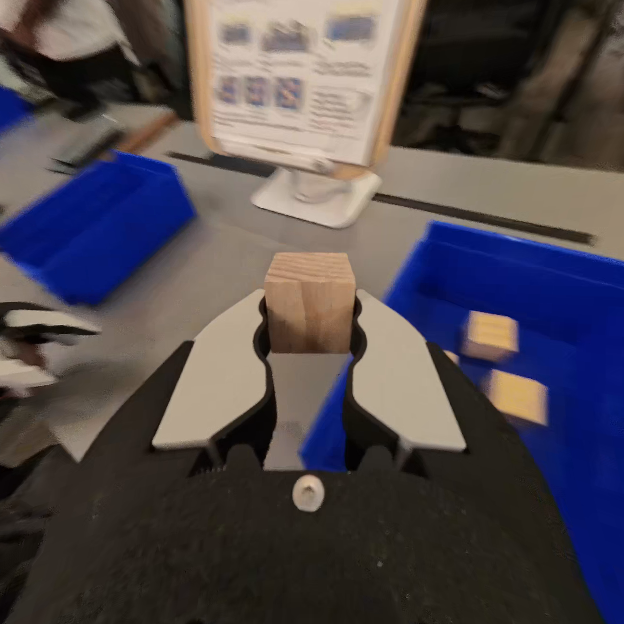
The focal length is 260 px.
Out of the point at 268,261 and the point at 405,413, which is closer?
the point at 405,413

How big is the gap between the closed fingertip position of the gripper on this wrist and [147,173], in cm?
60.6

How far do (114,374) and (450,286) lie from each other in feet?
1.610

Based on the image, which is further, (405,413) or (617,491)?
(617,491)

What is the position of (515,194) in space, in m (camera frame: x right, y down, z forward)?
(0.341, -0.197, 0.439)

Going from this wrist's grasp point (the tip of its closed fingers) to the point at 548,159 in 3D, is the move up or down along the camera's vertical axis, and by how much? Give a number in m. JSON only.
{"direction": "up", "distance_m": 0.827}

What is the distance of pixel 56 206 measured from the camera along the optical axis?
0.514 meters

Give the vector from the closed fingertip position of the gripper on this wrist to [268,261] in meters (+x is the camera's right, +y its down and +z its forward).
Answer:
(-0.076, -0.078, 0.313)

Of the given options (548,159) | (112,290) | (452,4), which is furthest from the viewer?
(548,159)

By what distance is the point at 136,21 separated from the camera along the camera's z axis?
75.67 inches

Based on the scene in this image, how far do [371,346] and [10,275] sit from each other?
823mm

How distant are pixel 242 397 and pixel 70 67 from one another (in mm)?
1498

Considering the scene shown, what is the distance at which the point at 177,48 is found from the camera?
4.723ft

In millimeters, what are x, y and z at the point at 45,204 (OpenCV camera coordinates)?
(-509, -204, 500)

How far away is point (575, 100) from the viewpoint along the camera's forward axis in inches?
66.20

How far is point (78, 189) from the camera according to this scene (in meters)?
0.532

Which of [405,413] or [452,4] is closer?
[405,413]

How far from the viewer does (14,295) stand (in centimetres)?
52.1

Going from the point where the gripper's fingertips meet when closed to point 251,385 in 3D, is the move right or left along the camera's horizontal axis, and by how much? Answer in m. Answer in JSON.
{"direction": "left", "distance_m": 0.017}

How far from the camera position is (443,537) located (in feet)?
0.144

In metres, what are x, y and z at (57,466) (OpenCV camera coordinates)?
(-0.384, 0.233, 0.394)

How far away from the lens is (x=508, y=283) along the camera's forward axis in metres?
0.303

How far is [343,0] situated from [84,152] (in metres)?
0.800

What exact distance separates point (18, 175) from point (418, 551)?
1243mm

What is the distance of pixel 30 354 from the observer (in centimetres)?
33.8

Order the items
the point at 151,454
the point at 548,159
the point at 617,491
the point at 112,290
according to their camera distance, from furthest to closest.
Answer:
the point at 548,159 > the point at 112,290 > the point at 617,491 > the point at 151,454

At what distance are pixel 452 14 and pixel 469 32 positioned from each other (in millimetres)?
92
